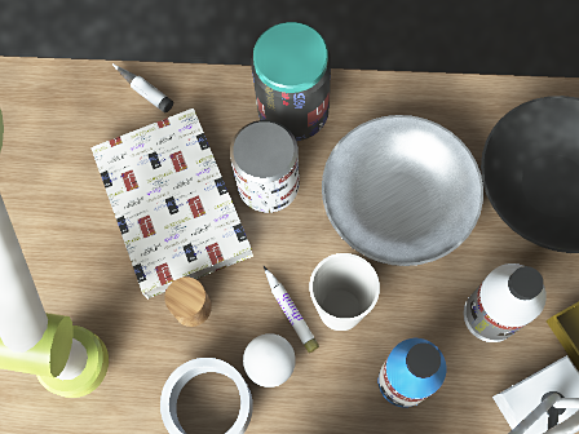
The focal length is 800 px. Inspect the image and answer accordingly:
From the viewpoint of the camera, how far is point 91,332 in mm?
885

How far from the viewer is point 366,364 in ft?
2.945

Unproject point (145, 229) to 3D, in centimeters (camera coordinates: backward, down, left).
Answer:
(-92.2, 1.4, 16.7)

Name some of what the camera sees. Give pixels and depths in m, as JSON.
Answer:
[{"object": "can", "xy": [265, 165], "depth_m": 0.856}, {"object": "marker", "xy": [146, 89], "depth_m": 0.990}, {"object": "book", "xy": [171, 203], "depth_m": 0.931}]

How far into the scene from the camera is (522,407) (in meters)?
0.842

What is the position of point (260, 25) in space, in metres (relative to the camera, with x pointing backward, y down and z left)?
(-1.912, -0.463, 0.070)

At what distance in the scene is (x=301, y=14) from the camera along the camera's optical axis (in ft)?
6.289

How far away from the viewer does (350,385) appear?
0.891m

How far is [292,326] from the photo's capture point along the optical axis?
0.904m

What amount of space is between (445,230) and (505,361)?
158 millimetres

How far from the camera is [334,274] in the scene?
0.866 m

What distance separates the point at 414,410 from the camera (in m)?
0.882

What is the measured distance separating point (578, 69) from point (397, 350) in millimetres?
1302
